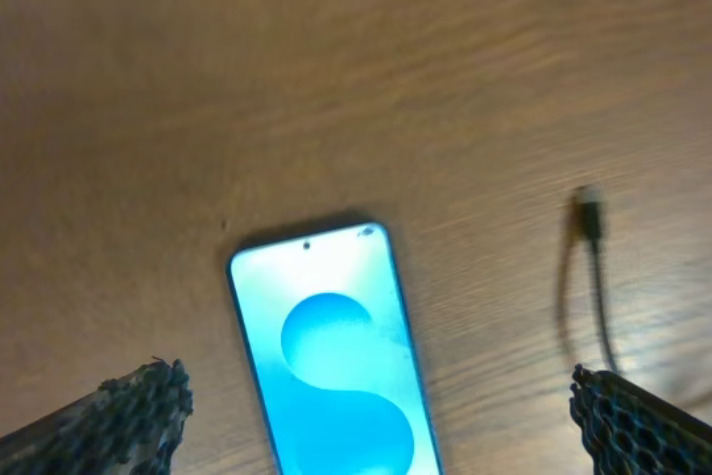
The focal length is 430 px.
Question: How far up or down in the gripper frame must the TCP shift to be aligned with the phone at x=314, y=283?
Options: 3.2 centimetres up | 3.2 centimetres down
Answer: 3.2 centimetres down

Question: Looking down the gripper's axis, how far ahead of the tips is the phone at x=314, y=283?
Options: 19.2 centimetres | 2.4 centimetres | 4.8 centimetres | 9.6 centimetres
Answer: 9.6 centimetres

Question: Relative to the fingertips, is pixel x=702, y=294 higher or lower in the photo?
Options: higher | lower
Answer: higher

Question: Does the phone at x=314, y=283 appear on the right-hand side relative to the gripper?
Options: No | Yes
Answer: No

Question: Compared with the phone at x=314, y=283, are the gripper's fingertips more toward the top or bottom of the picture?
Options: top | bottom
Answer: bottom

